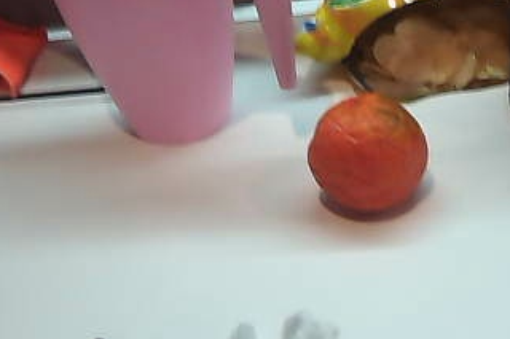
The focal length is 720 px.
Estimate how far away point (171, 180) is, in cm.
53.1
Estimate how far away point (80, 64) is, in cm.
74.3
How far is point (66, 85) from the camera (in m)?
0.706
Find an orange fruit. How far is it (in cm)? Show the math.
Location: (367, 148)
Opposite edges: (316, 180), (420, 128)
Apparent span = √((420 − 316)² + (180 − 128)²) = 116 px
True span ≈ 7.1 cm
Distance = focal length × true span ÷ apparent span = 720 × 7.1 ÷ 116 = 44.1 cm
